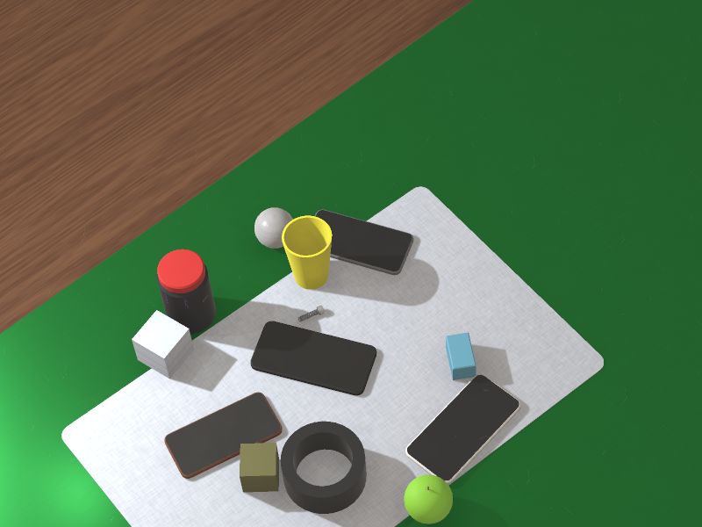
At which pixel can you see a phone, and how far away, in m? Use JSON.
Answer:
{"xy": [367, 242], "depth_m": 2.406}

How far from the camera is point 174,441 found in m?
2.25

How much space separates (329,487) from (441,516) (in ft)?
0.48

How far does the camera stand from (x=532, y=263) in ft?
7.83

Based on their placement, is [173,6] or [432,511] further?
[173,6]

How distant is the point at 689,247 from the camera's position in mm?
2389

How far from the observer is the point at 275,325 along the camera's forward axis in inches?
92.06

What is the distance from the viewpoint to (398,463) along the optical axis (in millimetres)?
2225

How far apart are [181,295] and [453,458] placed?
0.41m

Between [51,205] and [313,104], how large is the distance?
593 millimetres

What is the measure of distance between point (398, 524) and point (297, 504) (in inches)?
5.25

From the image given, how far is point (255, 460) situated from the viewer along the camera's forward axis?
2.18 meters

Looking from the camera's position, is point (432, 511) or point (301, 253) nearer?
point (432, 511)

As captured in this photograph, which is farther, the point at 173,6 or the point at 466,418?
the point at 173,6

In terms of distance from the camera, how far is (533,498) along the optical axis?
219.0cm

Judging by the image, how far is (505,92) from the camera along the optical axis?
2554 millimetres

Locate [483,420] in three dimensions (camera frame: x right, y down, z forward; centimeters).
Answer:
(17.4, 20.5, 224.4)

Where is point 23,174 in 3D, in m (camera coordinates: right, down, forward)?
(-0.685, -0.186, 3.586)
